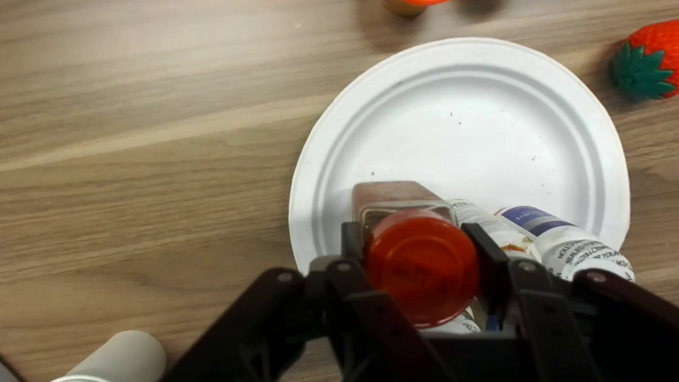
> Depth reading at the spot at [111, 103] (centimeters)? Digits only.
25
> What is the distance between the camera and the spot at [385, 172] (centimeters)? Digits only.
26
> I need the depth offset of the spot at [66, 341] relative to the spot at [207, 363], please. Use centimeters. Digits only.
19
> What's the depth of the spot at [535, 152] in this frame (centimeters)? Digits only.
26
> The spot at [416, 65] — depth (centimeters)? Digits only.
23
